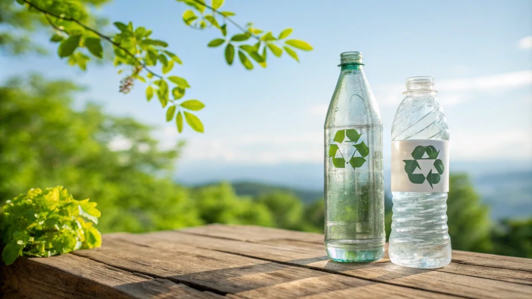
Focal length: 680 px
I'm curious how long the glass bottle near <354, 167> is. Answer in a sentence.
At full length, the glass bottle near <354, 167> measures close to 23.3 cm.

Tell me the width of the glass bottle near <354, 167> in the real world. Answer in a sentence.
The physical width of the glass bottle near <354, 167> comes out to 6.2 cm.

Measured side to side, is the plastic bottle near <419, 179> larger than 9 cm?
No

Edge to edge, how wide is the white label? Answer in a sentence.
From the image, the width of the white label is estimated at 6.0 cm.

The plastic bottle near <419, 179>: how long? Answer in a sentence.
Judging from the image, the plastic bottle near <419, 179> is about 21.7 cm long.

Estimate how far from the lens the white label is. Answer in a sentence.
The white label has a depth from the camera of 71.8 cm.

